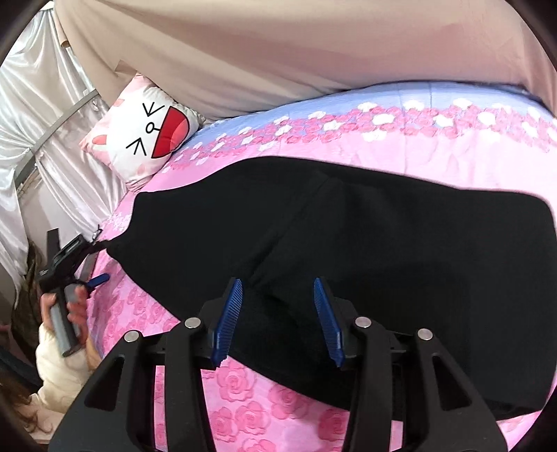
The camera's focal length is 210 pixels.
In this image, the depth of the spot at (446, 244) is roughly 0.140 m.
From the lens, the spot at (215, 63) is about 0.349 m away.
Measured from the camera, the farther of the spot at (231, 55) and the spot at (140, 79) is the spot at (140, 79).
